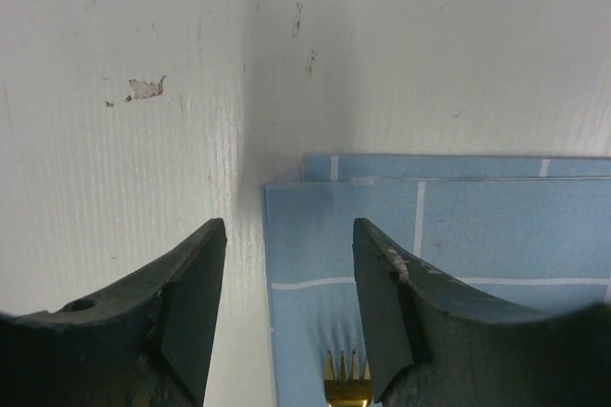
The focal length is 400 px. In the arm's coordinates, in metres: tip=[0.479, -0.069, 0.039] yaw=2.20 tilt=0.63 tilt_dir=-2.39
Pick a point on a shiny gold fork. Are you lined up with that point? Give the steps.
Shiny gold fork: at (346, 395)
Going straight down, the gripper lands at: (291, 209)
Gap right in the image ≈ 0.027 m
Gap up in the image ≈ -0.096 m
Image right, in the arm's axes = (cos(yaw), sin(yaw)) = (cos(2.20), sin(2.20)) = (-0.589, 0.808)
Image up, in the arm's axes = (-sin(yaw), cos(yaw)) = (-0.808, -0.589)
Move = gap right * image right + gap up * image up = 0.027 * (-0.589, 0.808) + (-0.096) * (-0.808, -0.589) = (0.062, 0.078) m
Target = tip + move = (0.479, -0.069) + (0.062, 0.078) = (0.541, 0.009) m
Length of the move = sqrt(0.062^2 + 0.078^2) = 0.100 m
Lined up (within 0.02 m)? 0.100 >= 0.02, so no
